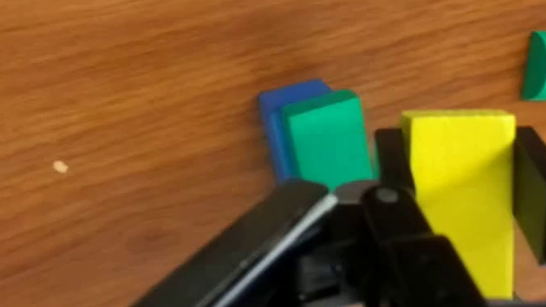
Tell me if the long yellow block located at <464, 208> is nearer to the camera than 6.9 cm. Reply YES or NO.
NO

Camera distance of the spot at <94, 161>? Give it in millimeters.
258 mm

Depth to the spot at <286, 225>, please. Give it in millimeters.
115 mm

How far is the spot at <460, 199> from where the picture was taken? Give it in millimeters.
154 mm

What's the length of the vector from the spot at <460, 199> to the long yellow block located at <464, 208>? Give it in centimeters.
0.3 cm

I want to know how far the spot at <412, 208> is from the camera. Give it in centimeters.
12.1 cm

